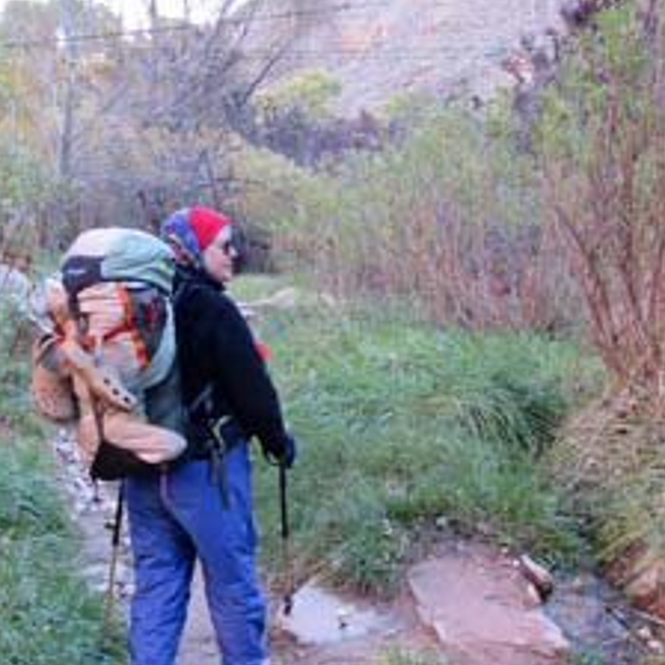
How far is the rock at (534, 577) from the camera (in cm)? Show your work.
Edge pixels: (519, 554), (549, 596)
Physical size ~ 23.8 cm
Size in the image = sqrt((549 - 519)**2 + (596 - 554)**2) = 52 px
Focal length ~ 1130 px
Distance = focal length * physical size / size in the image = 1130 * 23.8 / 52 = 517.2 cm
